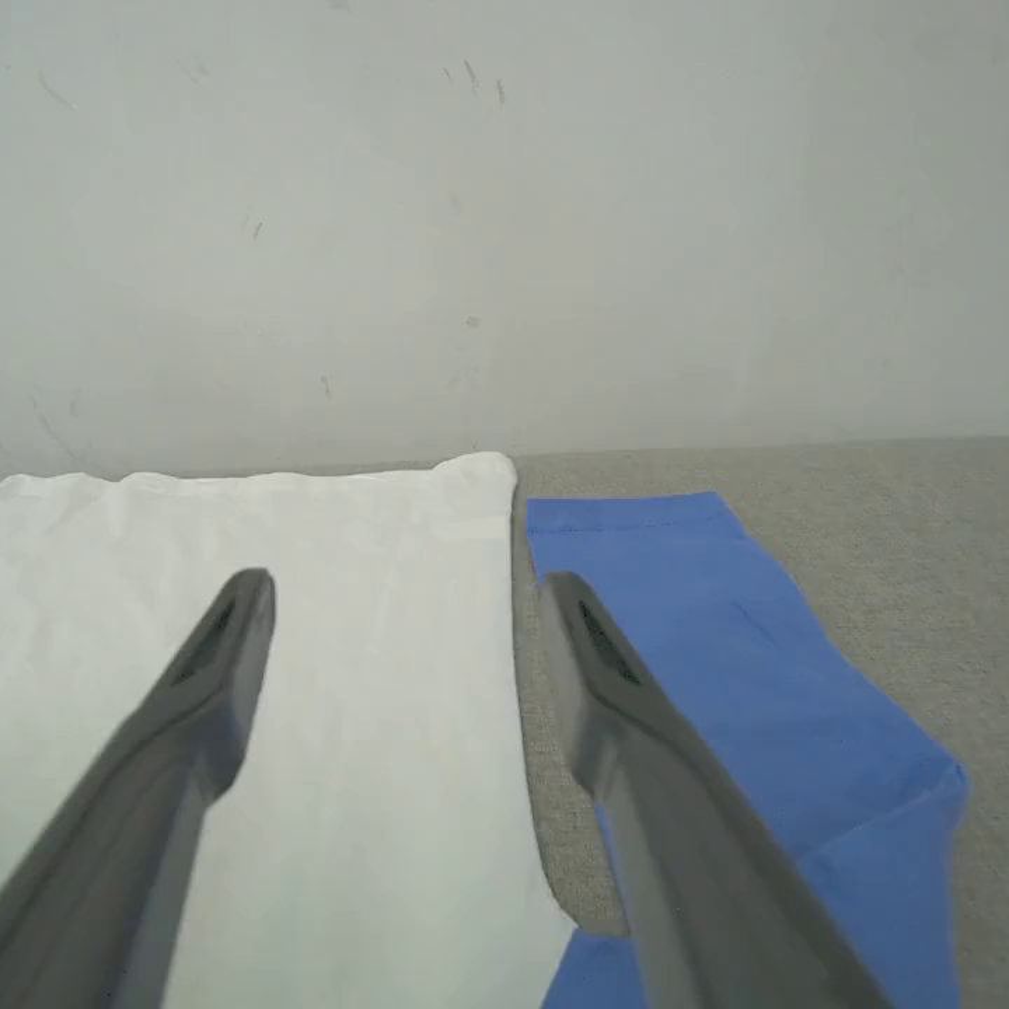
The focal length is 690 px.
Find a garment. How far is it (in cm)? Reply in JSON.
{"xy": [854, 782], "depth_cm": 22.3}
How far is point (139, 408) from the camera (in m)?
0.608
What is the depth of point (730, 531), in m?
0.341
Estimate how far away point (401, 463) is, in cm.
61.7
